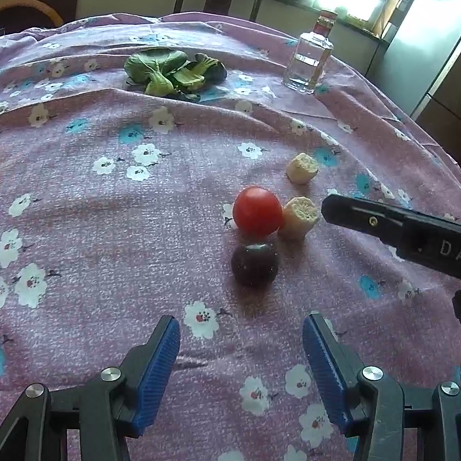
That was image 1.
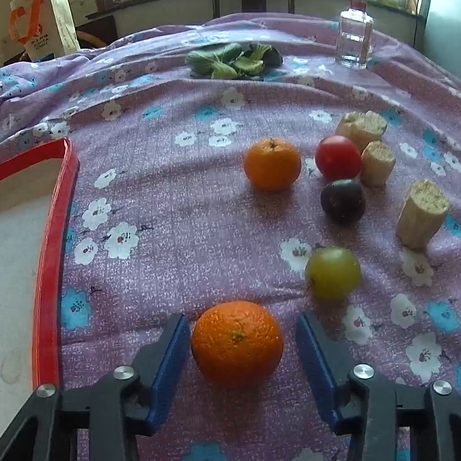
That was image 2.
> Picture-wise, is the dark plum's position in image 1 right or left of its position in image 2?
left
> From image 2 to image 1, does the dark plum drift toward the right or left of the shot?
left
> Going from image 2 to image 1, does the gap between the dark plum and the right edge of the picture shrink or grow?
grow
